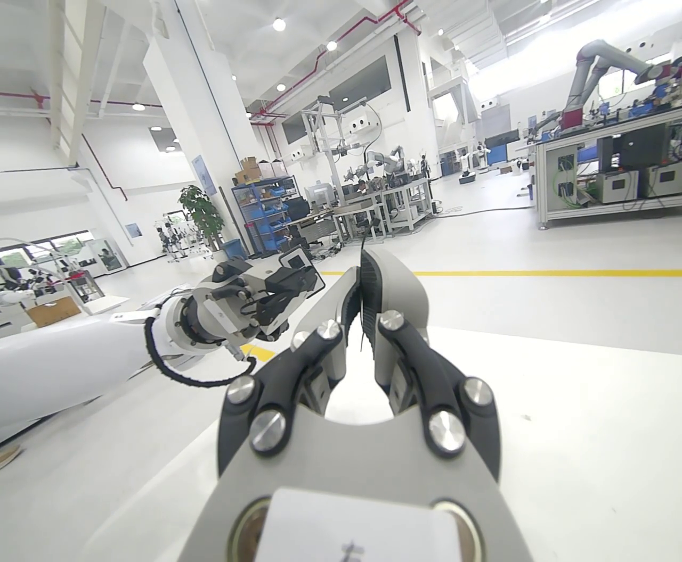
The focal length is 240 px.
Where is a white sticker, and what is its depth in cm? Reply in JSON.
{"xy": [306, 526], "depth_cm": 4.3}
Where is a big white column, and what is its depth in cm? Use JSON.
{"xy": [190, 76], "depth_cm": 357.1}
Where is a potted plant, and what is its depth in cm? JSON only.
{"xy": [195, 201], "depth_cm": 424.5}
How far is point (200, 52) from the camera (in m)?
3.598
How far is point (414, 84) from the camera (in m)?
5.678
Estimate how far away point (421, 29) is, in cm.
533.2
